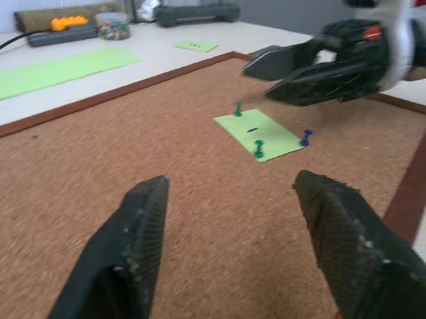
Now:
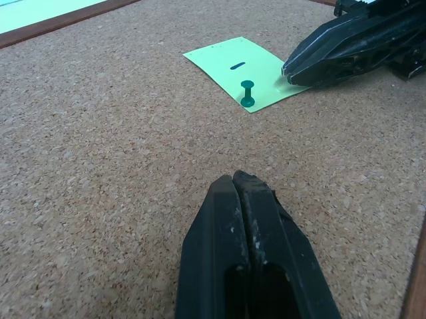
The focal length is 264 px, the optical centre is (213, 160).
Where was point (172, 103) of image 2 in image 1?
[206, 152]
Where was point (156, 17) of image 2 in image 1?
[193, 89]
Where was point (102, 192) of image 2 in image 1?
hidden
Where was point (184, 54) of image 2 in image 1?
[214, 118]
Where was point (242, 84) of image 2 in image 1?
[255, 142]
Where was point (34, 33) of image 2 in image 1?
[108, 98]
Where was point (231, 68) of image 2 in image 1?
[248, 131]
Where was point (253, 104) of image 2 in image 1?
[262, 156]
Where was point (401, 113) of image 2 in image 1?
[368, 168]
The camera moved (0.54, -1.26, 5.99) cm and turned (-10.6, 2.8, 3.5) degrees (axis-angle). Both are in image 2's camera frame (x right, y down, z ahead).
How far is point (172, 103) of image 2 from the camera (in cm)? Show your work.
Match in image 1: (206, 152)
Lens distortion: small
Corrected for the turn = (206, 152) rotated by (10.6, -2.8, -3.5) degrees = (191, 103)
Parallax in x = 191 − 172 = 19 px
Pixels from centre = 191 − 213 = -22 px
Depth = (focal length × move right − pixels from centre × move ahead) ÷ parallax = (264 × 0.54 − (-22) × 5.99) ÷ 19 = (142.56 − (-131.78)) ÷ 19 = 274.34 ÷ 19 = 14.4 cm
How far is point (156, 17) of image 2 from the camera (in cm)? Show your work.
Match in image 1: (193, 89)
Lens distortion: small
Corrected for the turn = (193, 89) rotated by (10.6, -2.8, -3.5) degrees = (172, 35)
Parallax in y = 35 − 17 = 18 px
Pixels from centre = 35 − 160 = -125 px
Depth = (focal length × move down − pixels from centre × move ahead) ÷ parallax = (264 × (-1.26) − (-125) × 5.99) ÷ 18 = (-332.64 − (-748.75)) ÷ 18 = 416.11 ÷ 18 = 23.1 cm
